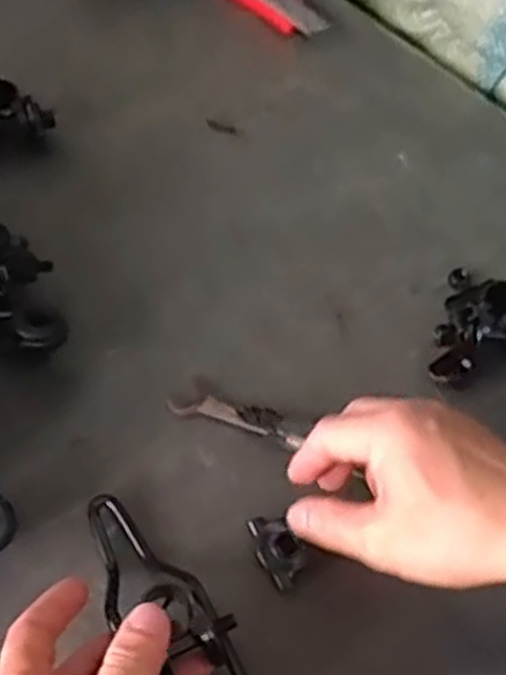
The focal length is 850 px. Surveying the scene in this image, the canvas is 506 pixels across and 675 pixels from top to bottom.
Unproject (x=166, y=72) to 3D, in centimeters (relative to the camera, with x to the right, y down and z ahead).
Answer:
(-7.2, -21.3, 72.7)

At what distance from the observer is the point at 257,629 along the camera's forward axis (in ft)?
1.398

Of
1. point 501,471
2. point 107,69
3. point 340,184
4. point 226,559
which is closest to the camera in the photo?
point 501,471

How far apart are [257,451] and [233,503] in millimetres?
36

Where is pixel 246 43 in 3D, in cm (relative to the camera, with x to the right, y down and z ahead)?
(-0.8, -23.9, 74.7)

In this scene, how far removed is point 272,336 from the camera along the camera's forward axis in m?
0.562

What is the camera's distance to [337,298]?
1.911 feet

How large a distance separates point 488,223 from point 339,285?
114 millimetres

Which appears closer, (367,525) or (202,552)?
(367,525)

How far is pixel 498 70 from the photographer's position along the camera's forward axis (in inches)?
28.56

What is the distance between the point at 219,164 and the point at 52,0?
0.900 ft

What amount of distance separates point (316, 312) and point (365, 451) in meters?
0.194

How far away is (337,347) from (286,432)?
88 millimetres

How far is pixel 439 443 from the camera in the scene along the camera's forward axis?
377 millimetres

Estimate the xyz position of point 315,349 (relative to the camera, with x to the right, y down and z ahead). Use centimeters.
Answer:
(4.0, 0.9, 55.6)

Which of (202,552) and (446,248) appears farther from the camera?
(446,248)

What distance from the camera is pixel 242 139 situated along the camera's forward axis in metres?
0.684

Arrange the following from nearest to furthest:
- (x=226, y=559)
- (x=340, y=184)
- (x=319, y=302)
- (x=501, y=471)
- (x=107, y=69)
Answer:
(x=501, y=471) < (x=226, y=559) < (x=319, y=302) < (x=340, y=184) < (x=107, y=69)

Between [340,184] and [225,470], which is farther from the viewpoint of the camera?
[340,184]

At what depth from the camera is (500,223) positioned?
612 millimetres

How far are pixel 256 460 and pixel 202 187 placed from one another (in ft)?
0.807

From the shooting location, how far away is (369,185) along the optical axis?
64.6 centimetres

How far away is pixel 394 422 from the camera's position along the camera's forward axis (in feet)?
1.262
